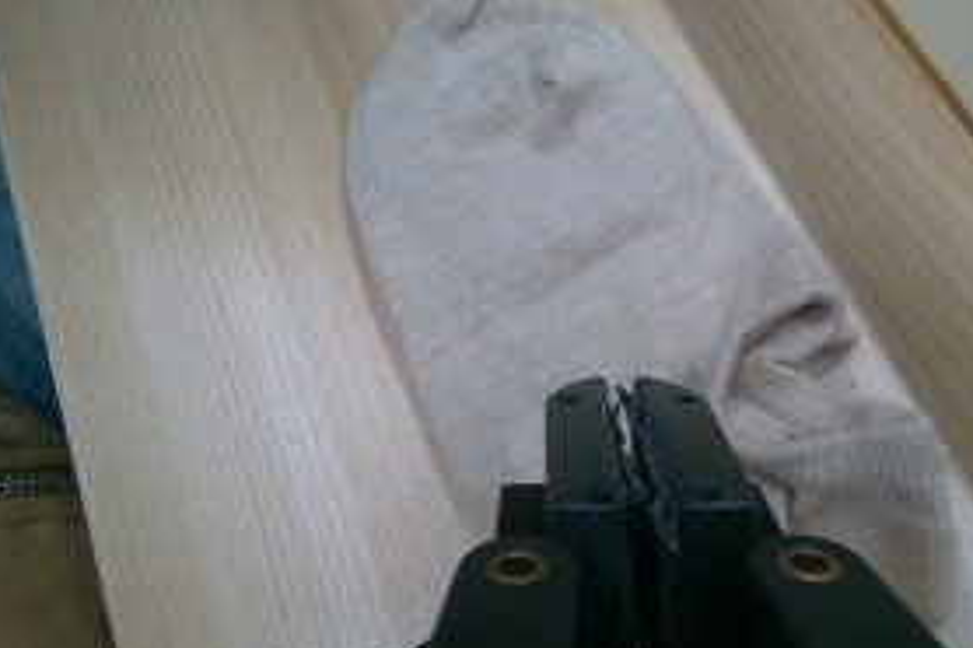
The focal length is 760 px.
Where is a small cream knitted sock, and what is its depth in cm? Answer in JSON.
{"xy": [586, 253], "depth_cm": 17.1}
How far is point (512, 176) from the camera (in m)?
0.178
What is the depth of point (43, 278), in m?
0.183
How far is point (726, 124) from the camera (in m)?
0.178
